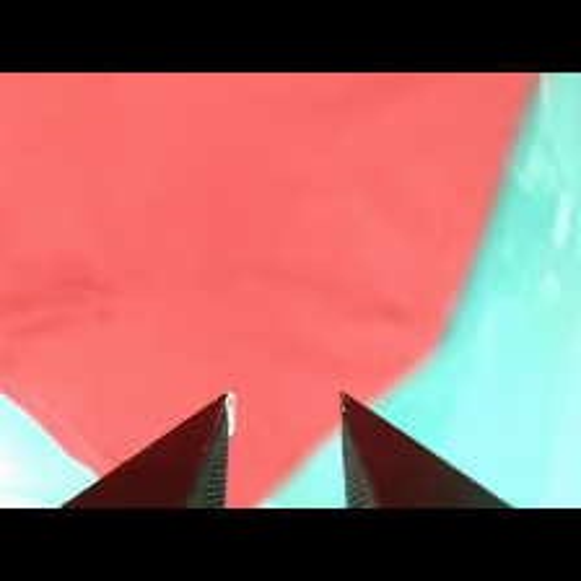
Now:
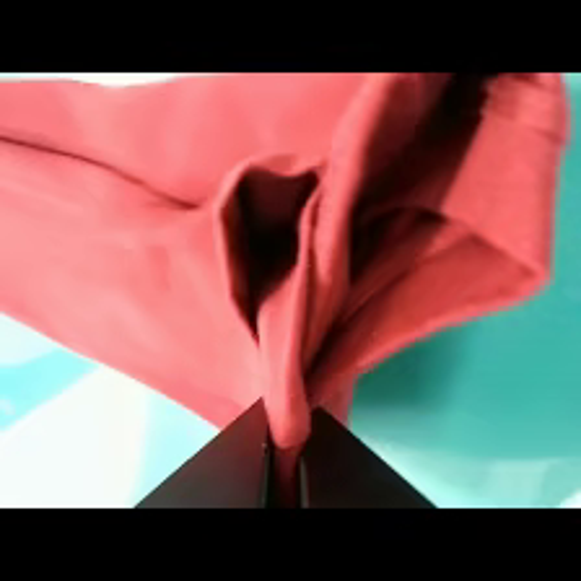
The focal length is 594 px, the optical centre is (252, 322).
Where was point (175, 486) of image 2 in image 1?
on the gripper
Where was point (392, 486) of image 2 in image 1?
on the gripper
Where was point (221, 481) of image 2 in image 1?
on the gripper
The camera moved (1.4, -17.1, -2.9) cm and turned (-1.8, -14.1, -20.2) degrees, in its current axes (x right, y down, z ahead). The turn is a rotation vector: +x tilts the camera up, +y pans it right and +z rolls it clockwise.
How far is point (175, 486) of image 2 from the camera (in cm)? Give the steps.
In image 1: it moves with the camera, so can't triangulate
Estimated depth ≈ 11.1 cm
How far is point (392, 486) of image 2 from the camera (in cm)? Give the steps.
In image 1: it moves with the camera, so can't triangulate
Estimated depth ≈ 11.0 cm
